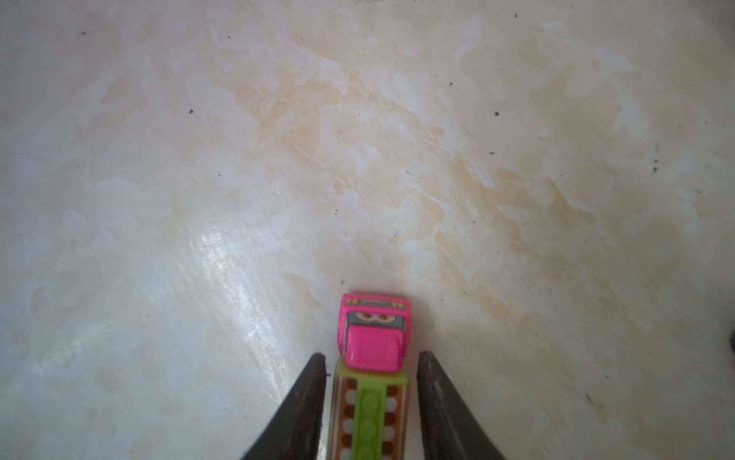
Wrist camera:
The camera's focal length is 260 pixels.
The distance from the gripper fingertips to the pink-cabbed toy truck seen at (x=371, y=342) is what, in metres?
Distance is 0.012 metres.
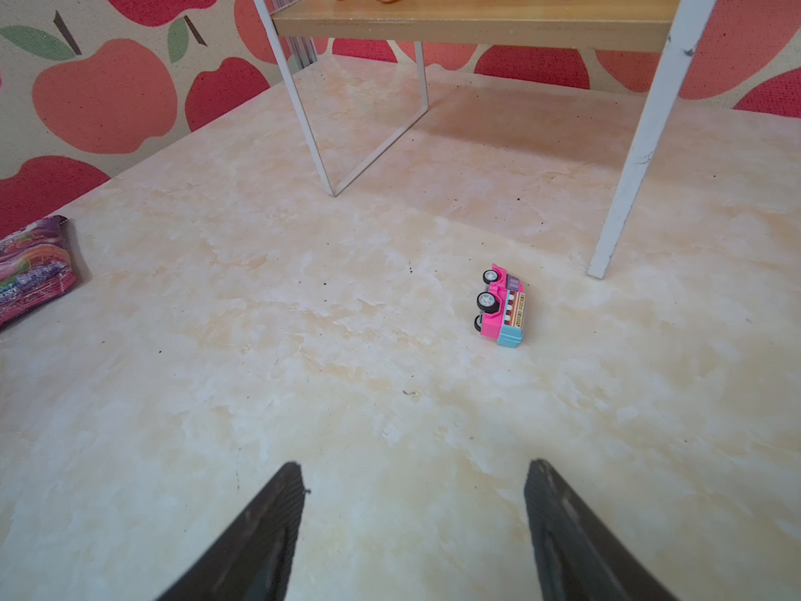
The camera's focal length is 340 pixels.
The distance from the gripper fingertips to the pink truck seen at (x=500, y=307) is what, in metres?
Distance is 0.157 metres.
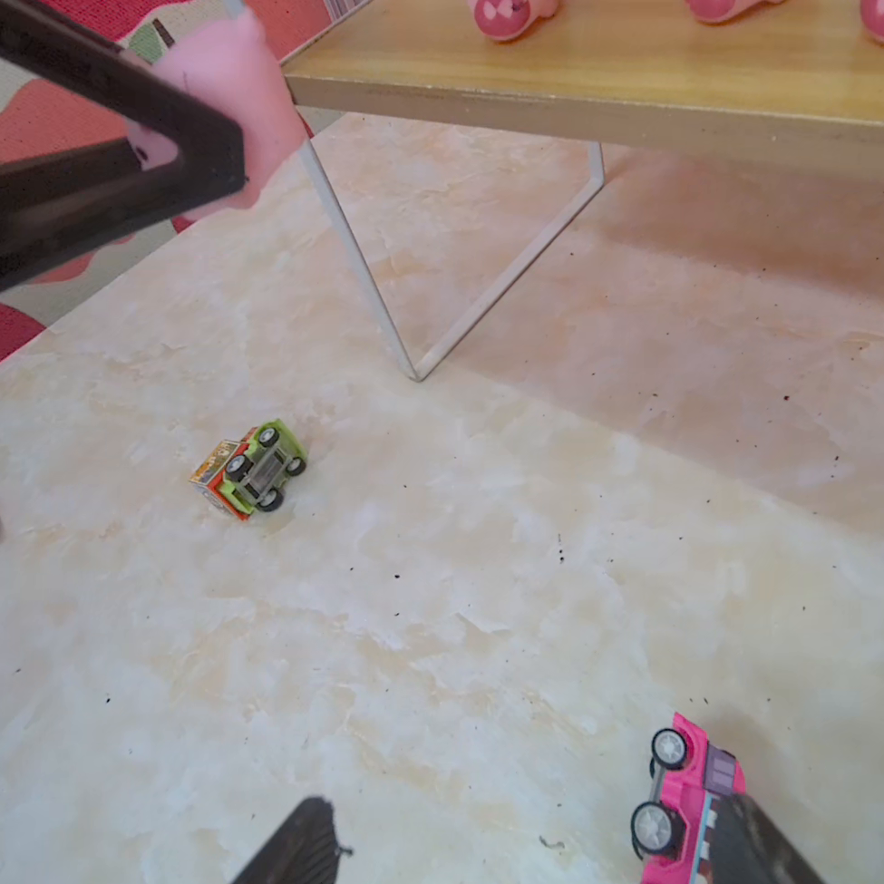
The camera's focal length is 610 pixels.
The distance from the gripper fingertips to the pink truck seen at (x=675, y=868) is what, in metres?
Distance is 0.108 metres.
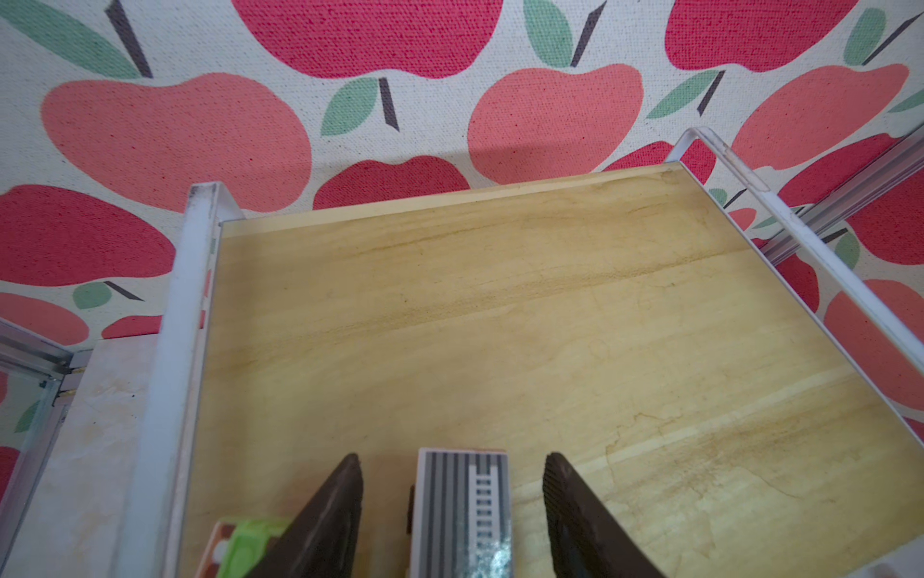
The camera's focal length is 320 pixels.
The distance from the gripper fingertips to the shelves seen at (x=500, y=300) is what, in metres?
Distance is 0.077 metres.
